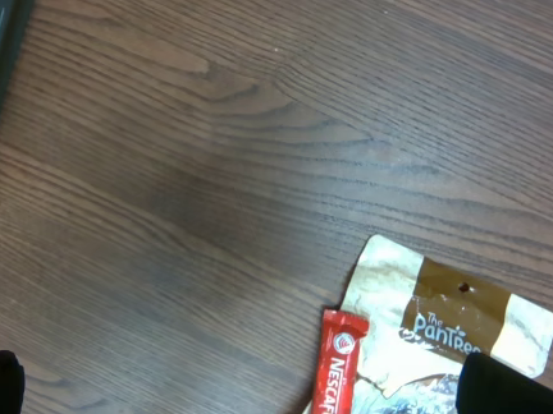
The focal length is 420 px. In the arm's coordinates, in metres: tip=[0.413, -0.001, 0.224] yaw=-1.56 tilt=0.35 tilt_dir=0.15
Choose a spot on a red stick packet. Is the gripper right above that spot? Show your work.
Red stick packet: at (343, 325)
Where the gripper would land: (250, 240)
Gap right in the picture ≈ 0.070 m
Gap up in the picture ≈ -0.060 m
Picture right, in the arm's axes = (cos(yaw), sin(yaw)) = (cos(-1.56), sin(-1.56)) = (0.011, -1.000)
Picture up, in the arm's axes = (-sin(yaw), cos(yaw)) = (1.000, 0.011)
Move = gap right × picture right + gap up × picture up = 0.070 × (0.011, -1.000) + (-0.060) × (1.000, 0.011) = (-0.059, -0.071) m
Target = tip + move = (0.413, -0.001) + (-0.059, -0.071) = (0.354, -0.072) m
Distance to move = √((-0.059)² + (-0.071)²) = 0.092 m
Lined up (within 0.02 m)? 0.092 ≥ 0.02, so no
